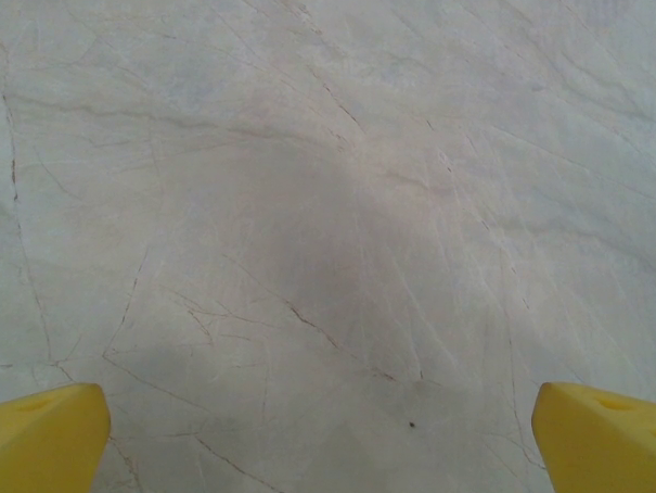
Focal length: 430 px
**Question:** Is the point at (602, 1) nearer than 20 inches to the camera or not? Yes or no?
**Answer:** Yes.

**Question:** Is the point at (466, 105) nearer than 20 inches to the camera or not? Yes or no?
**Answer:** Yes.

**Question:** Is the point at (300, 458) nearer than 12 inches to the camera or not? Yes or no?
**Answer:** Yes.

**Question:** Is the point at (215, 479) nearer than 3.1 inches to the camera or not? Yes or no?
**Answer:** No.

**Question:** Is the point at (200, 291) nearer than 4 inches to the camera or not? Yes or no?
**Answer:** No.

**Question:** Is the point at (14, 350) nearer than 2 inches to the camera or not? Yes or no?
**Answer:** No.

